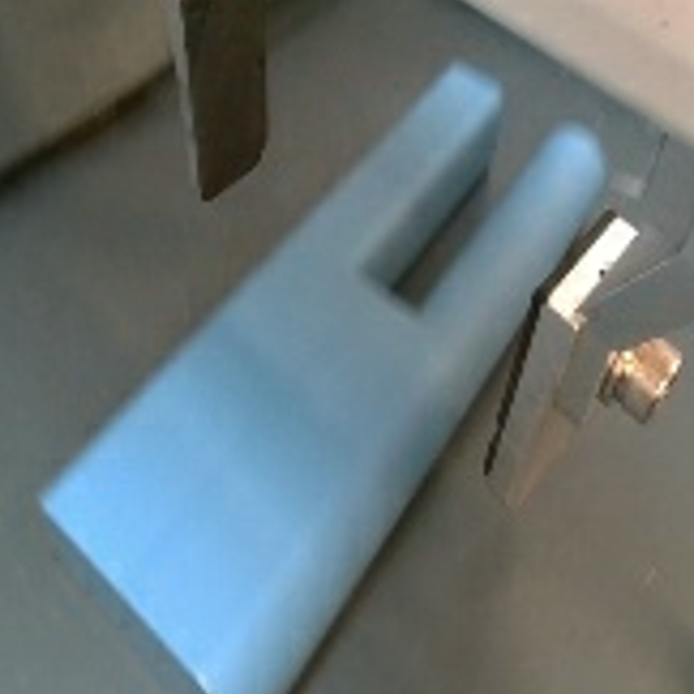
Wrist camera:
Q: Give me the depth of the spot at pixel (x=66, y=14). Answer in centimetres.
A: 20.5 cm
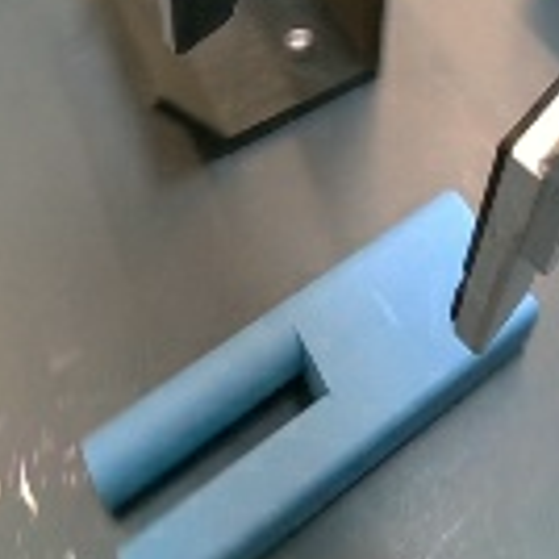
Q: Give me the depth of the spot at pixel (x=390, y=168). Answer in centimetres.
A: 27.9 cm
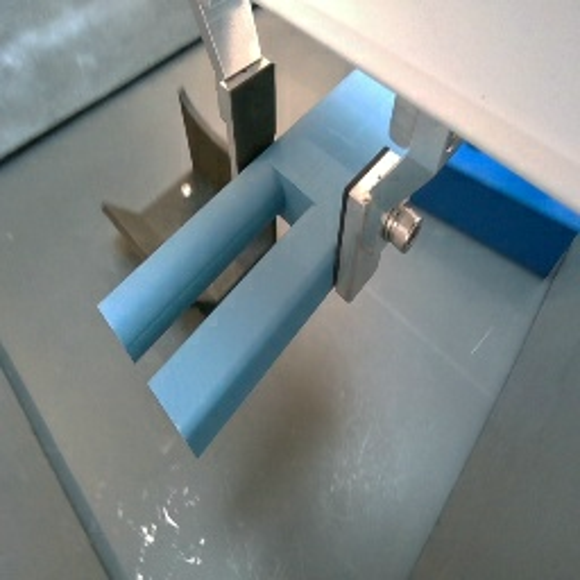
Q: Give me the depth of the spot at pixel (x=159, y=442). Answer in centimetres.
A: 26.1 cm
